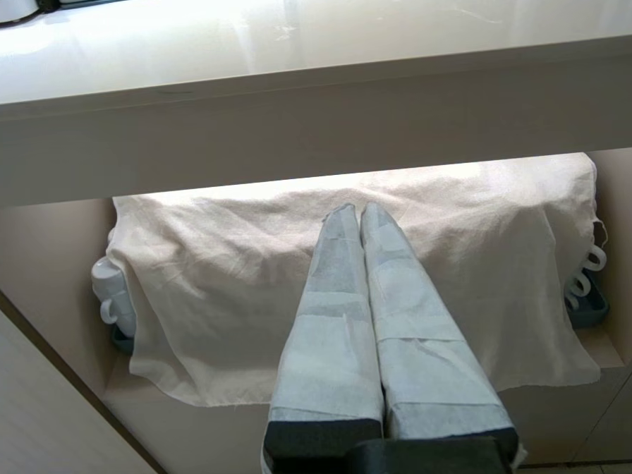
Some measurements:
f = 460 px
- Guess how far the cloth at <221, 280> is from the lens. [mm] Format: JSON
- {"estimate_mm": 687}
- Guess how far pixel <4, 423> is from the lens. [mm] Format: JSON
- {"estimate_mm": 739}
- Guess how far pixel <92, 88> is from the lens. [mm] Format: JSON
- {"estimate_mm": 370}
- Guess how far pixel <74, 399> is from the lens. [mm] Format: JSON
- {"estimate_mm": 687}
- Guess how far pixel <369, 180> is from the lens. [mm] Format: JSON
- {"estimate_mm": 693}
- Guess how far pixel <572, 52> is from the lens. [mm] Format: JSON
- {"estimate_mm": 338}
